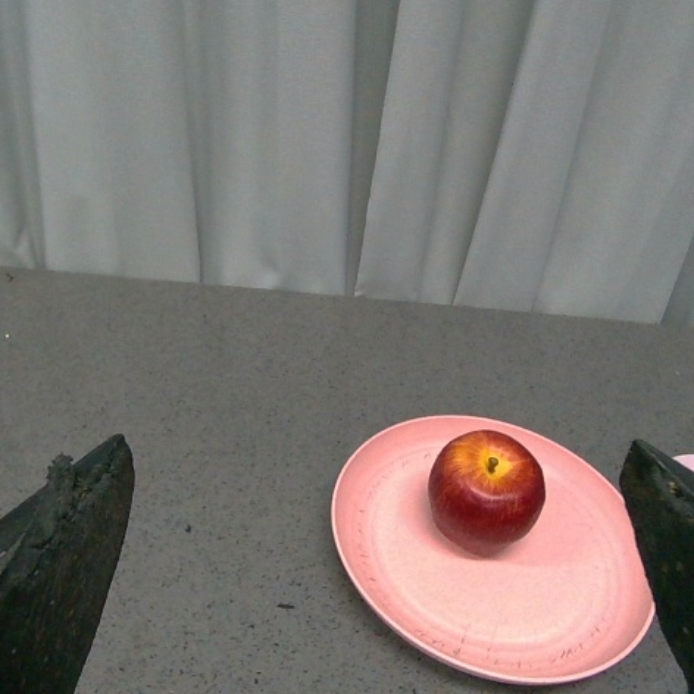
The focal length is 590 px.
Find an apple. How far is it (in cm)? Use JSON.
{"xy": [487, 480], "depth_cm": 39.5}
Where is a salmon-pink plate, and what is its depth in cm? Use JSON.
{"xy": [549, 612], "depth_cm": 38.9}
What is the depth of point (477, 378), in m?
0.620
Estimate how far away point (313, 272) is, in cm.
74.1
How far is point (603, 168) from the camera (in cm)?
65.1
